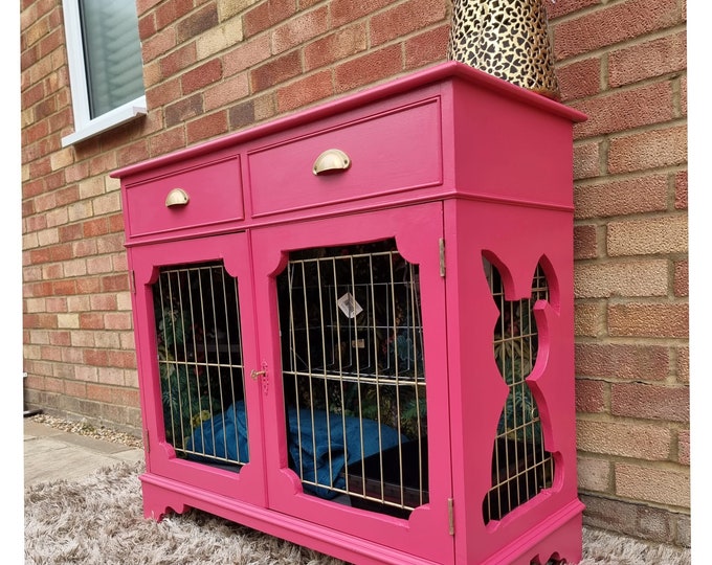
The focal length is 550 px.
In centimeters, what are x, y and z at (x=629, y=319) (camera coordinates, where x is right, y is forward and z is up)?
(65, 131, -9)

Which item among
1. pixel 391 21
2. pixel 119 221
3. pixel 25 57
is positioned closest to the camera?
pixel 391 21

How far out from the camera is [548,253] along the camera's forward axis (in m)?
1.21

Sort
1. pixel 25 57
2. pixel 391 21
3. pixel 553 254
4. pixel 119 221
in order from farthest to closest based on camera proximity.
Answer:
pixel 25 57 > pixel 119 221 > pixel 391 21 > pixel 553 254

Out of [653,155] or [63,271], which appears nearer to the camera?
[653,155]

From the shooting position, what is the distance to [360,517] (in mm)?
1167

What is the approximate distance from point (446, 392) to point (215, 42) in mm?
1774

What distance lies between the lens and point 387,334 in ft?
4.93

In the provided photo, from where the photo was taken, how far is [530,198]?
1149 millimetres

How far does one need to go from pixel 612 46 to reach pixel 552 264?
1.79 feet

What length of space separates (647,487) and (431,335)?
28.4 inches

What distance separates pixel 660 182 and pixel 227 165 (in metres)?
1.01

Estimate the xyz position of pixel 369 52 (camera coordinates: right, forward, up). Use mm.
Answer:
(42, 1753, 731)

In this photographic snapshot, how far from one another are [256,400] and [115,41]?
7.33 feet

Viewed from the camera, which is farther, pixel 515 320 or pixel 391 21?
pixel 391 21

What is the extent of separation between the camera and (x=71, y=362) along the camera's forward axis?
120 inches

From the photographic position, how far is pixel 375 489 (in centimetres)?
123

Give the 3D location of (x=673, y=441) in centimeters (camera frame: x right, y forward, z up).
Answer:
(72, 126, -36)

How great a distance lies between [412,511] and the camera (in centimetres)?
110

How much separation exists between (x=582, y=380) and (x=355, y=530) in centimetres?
67

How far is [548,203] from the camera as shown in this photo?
1.20 metres

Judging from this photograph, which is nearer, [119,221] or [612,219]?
[612,219]

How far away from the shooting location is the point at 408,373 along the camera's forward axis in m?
1.45
